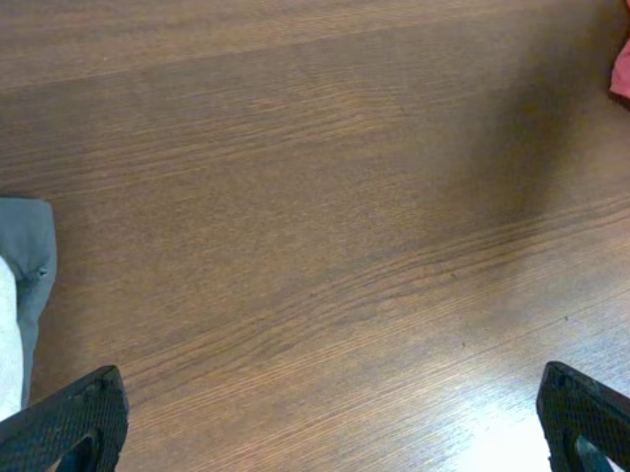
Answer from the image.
(1) By how much does the camera's distance to the point at <557, 29> exceed its distance to the point at <318, 68>? [inches]
Solution: 3.1 inches
(2) By how much does the camera's distance to the point at <297, 190> exceed its distance to the point at <105, 387>? [inches]
Solution: 11.5 inches
(3) By how much does the camera's distance to the point at <442, 78> exceed its distance to the point at <142, 247>? [inches]
Solution: 3.9 inches
(4) the point at <37, 442> further than 4 inches from cam
Solution: Nope
